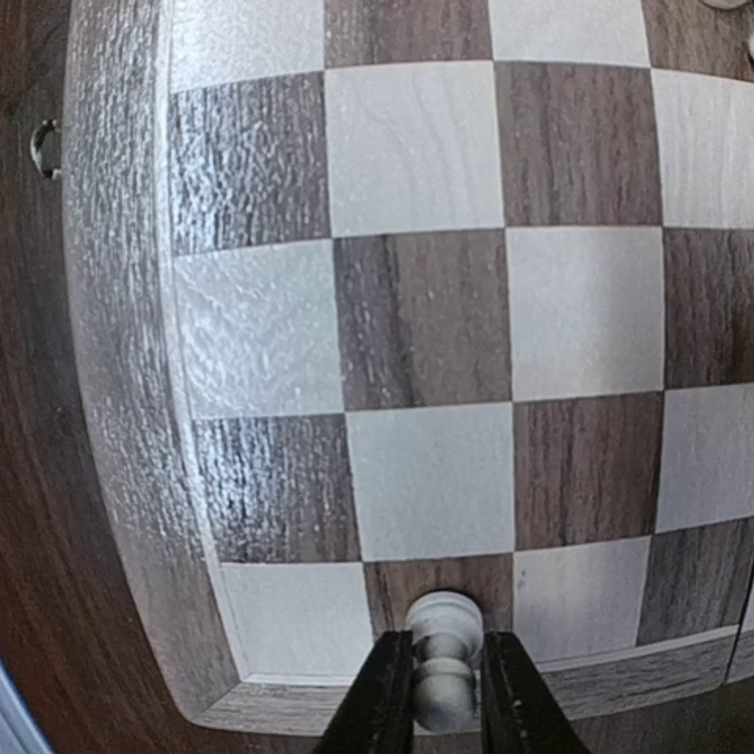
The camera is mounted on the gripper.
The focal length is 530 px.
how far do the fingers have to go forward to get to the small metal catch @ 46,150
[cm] 5.3cm
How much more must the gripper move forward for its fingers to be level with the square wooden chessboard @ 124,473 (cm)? 1.5cm
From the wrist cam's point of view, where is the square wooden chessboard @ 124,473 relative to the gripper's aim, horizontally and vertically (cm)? Left 6.5cm, then up 3.1cm
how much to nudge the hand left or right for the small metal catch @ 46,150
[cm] Left 10.1cm
